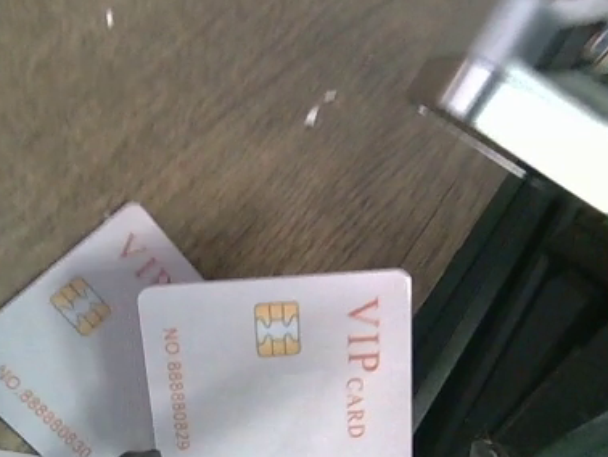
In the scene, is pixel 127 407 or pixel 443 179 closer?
pixel 127 407

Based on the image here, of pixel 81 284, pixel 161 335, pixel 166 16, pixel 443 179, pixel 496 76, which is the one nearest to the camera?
pixel 496 76

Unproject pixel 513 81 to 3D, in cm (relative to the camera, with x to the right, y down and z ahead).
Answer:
(3.3, -2.3, 9.9)

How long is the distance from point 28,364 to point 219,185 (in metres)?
0.07

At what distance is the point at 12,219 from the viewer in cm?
13.8

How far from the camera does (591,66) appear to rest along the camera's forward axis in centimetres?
9.3

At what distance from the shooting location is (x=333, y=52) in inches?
7.88

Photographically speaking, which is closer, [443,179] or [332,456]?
[332,456]

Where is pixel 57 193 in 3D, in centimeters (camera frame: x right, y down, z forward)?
(-5.6, -0.8, 14.4)

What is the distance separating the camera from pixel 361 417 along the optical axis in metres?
0.13

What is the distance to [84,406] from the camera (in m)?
0.14

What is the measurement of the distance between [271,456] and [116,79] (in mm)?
97

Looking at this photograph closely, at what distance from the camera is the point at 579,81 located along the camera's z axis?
9.5 cm

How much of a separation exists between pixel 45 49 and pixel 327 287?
0.09m

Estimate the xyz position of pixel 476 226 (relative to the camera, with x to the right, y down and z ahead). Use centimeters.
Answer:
(6.2, -0.1, 22.5)

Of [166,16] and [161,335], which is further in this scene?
[166,16]

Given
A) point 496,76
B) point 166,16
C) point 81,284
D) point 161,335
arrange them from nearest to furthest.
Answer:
1. point 496,76
2. point 161,335
3. point 81,284
4. point 166,16

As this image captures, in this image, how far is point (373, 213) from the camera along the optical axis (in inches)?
7.78

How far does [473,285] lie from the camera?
0.22 meters

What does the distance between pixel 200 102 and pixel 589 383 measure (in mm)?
116

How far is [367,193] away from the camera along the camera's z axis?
198 mm
